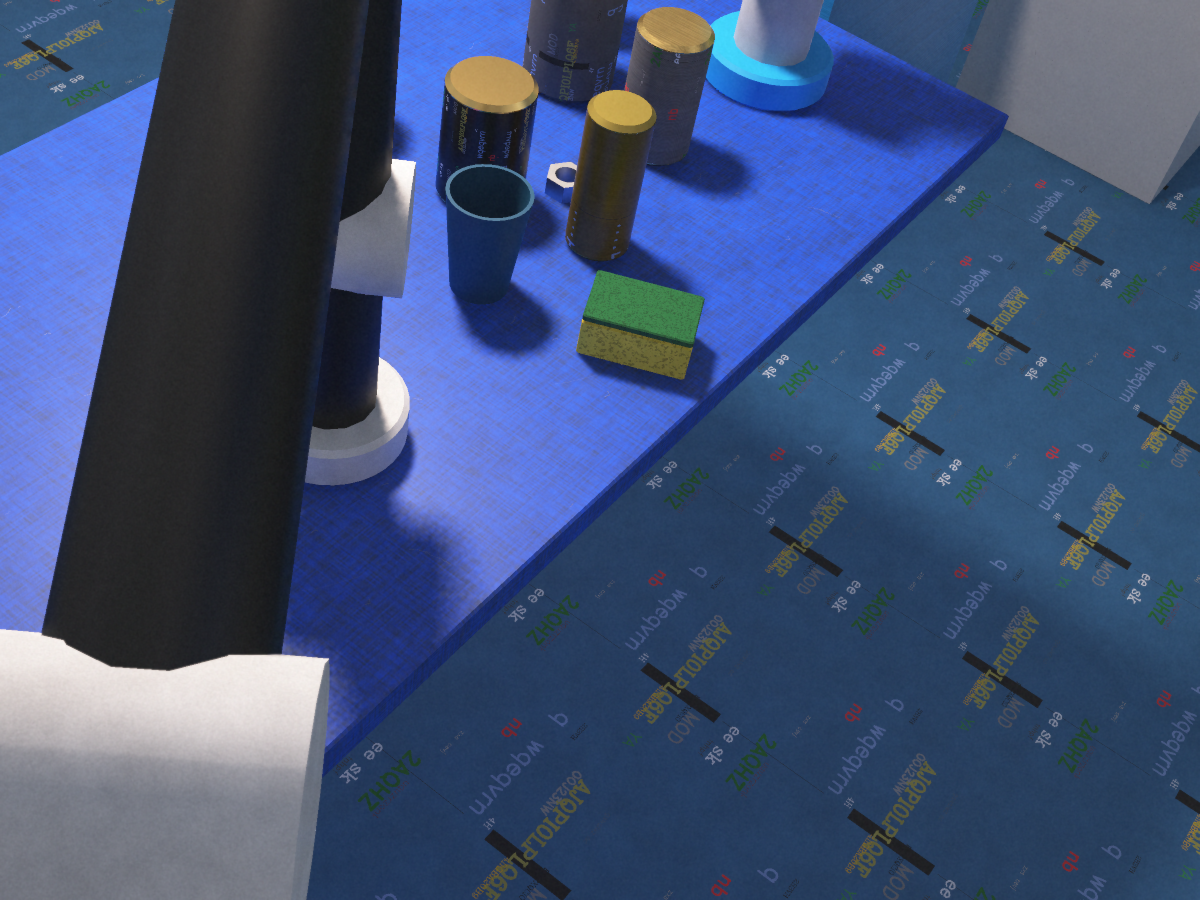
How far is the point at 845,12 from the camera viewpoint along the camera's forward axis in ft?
7.42

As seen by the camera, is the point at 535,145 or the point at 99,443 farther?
the point at 535,145

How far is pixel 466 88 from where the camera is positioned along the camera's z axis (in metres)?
1.16

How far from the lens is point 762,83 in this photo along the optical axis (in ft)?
4.50

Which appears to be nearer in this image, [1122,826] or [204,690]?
[204,690]

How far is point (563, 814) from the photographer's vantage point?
1.88 metres

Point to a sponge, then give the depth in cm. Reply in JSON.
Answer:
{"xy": [640, 324], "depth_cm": 111.3}

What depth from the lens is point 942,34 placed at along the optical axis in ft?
9.01

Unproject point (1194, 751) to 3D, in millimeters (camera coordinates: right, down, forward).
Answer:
(833, 422, 2097)

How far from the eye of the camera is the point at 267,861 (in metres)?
0.35

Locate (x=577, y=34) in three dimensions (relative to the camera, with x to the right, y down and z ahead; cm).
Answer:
(-2.0, -36.1, 130.0)

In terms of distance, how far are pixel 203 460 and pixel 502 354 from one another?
2.397 ft

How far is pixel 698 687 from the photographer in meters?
2.04

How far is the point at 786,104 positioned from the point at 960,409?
1210 mm

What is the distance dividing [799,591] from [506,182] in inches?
46.44

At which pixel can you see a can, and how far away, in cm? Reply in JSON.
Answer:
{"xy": [670, 76], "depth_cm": 124.2}

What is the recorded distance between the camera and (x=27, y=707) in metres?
0.36

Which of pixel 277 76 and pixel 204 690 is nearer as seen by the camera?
pixel 204 690

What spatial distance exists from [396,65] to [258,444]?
1.531 ft
